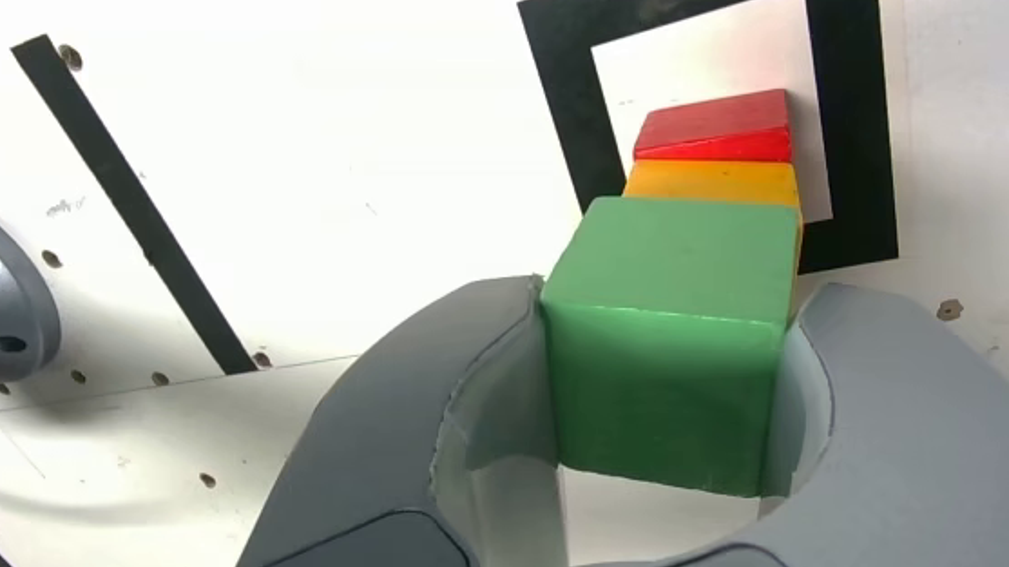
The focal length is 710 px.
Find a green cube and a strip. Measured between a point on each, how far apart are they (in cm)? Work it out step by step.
Green cube: pixel (667, 290), depth ≈ 10.8 cm
Strip: pixel (42, 67), depth ≈ 26.0 cm
Difference across the image ≈ 22.7 cm
Depth difference = 26.0 - 10.8 = 15.2 cm
Total distance = √(difference across the image² + depth difference²) = √(22.7² + 15.2²) = 27.3 cm
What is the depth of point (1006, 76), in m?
0.192
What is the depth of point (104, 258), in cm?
30.6
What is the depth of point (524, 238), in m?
0.254
